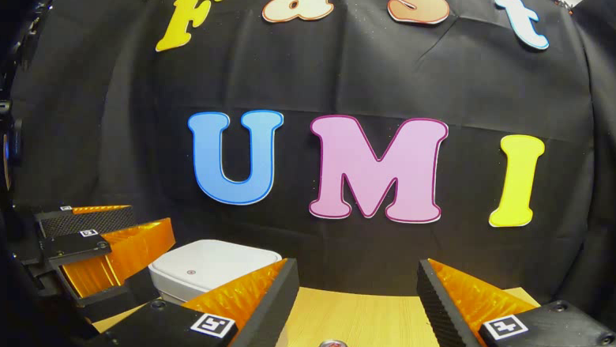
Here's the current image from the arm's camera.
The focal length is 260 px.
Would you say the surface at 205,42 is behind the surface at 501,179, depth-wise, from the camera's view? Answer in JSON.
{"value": true}
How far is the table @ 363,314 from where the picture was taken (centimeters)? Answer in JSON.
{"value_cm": 62.2}
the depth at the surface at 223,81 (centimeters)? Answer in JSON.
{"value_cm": 72.3}
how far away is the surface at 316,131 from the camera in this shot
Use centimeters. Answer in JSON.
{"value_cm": 65.4}
